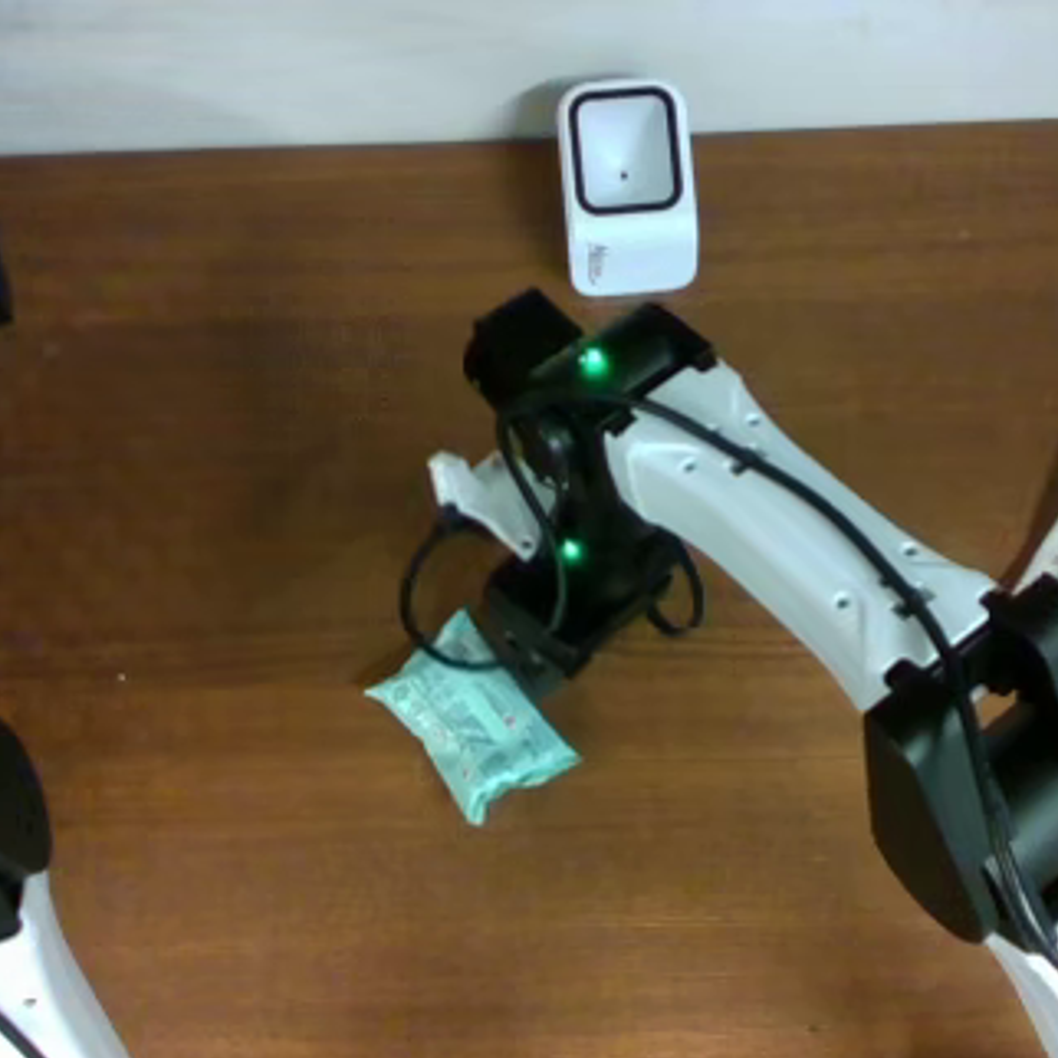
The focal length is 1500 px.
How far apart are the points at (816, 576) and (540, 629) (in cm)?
23.9
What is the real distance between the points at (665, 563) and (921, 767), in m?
0.324
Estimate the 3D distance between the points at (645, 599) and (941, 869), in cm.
28.9
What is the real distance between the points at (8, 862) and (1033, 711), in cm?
38.8
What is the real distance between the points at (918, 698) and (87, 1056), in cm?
37.4
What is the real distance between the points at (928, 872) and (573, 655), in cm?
25.3
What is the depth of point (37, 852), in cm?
56.9
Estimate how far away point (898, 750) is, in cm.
51.9
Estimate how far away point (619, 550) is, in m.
0.747
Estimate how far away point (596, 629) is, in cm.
78.2
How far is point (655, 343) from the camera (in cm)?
64.4
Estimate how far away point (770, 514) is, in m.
0.585
